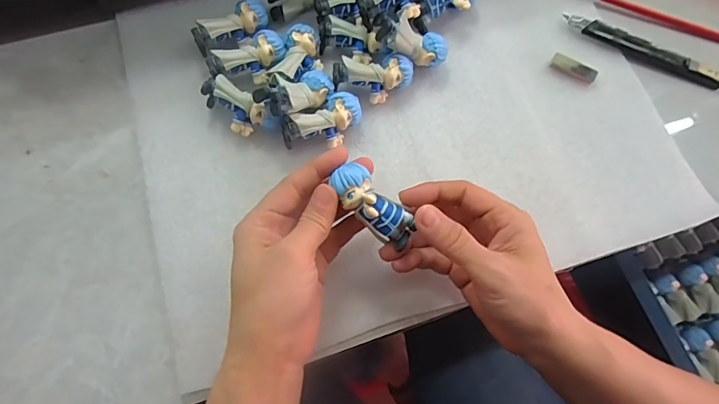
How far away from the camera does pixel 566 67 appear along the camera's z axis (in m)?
0.373

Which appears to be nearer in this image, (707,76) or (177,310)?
(177,310)

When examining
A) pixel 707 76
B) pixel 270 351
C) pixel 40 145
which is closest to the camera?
pixel 270 351

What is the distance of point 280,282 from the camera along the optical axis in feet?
0.770

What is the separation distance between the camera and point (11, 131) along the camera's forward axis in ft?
1.120

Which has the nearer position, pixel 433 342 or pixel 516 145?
pixel 516 145

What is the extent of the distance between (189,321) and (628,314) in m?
0.458

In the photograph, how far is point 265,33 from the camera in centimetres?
34.3

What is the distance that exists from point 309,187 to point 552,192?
0.194m

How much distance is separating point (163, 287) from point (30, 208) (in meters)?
0.122

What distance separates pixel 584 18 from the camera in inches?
15.32

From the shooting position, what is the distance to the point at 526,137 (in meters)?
0.360

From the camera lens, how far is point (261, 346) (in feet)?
0.753

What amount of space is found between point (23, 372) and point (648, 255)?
2.012 ft

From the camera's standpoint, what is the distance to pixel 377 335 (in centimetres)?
31.3

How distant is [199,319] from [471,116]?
0.837 ft

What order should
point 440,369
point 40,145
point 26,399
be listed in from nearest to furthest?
point 26,399
point 40,145
point 440,369

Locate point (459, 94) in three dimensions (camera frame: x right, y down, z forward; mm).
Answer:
(83, -89, 369)

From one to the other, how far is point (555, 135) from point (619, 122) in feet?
0.180

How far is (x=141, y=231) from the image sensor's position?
0.320 meters

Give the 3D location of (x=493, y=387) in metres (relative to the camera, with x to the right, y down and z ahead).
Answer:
(0.143, 0.199, 0.494)

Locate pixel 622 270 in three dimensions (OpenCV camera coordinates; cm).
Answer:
(28.3, 7.3, 49.5)

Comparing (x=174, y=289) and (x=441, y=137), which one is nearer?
(x=174, y=289)
